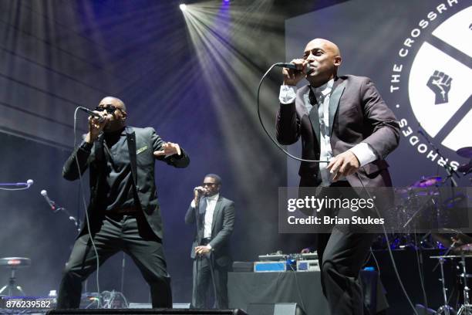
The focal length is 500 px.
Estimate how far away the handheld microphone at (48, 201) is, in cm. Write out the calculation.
Edges: (41, 190), (55, 209)
Physical size across the view ≈ 32.1 cm
Size in pixels = √((55 - 41)² + (209 - 190)²) = 24 px
Distance from the camera = focal length · physical size / size in pixels = 500 · 32.1 / 24 = 668.8 cm
